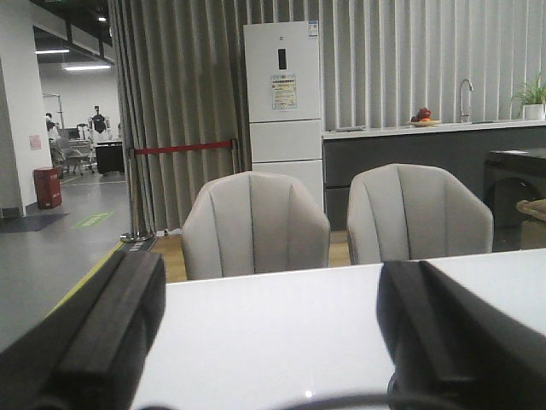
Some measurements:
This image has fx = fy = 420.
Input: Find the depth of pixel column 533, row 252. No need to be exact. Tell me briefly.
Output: From where the picture was taken, pixel column 533, row 252 is about 99 cm away.
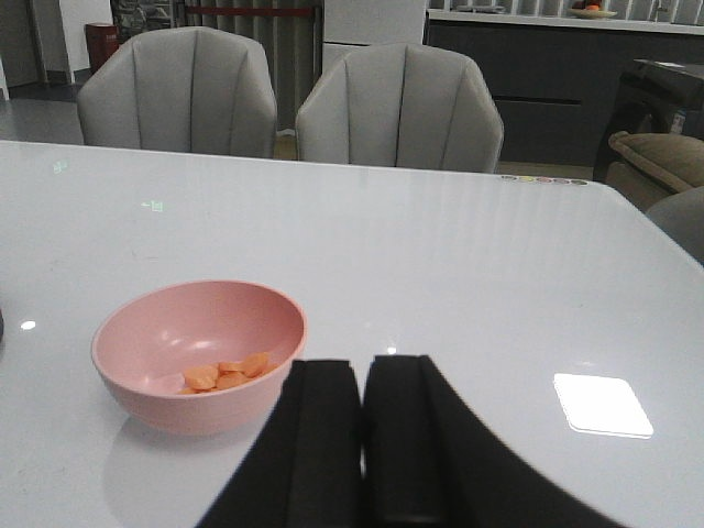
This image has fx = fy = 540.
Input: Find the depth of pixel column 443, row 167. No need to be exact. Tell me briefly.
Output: From where the picture was taken, pixel column 443, row 167 is about 131 cm away.
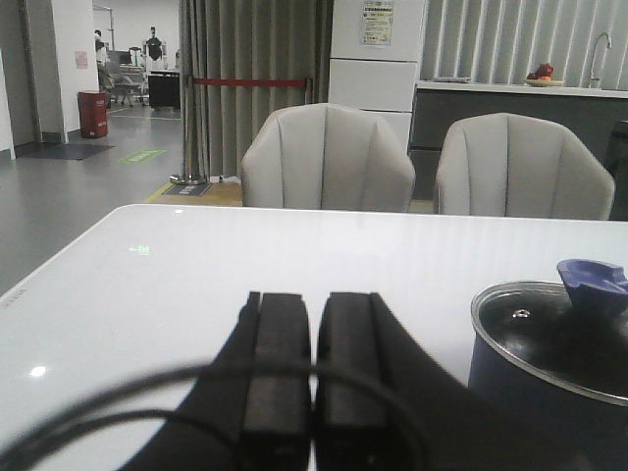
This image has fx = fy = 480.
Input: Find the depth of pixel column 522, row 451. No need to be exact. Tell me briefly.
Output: From where the picture was taken, pixel column 522, row 451 is about 7 cm away.
